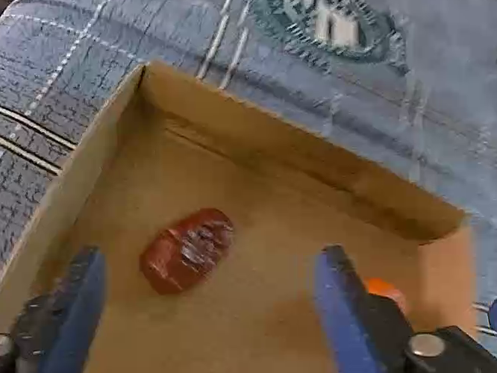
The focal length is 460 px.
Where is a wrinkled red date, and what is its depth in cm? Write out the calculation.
Pixel: (195, 244)
Edges: (151, 284), (225, 214)
Span in pixels = sqrt((225 - 151)^2 + (284 - 214)^2) = 102 px
True span: about 4.4 cm
Distance = focal length * true span / span in pixels = 460 * 4.4 / 102 = 19.8 cm
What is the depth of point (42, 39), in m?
0.239
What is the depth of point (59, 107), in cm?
21.8
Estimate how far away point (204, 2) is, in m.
0.311
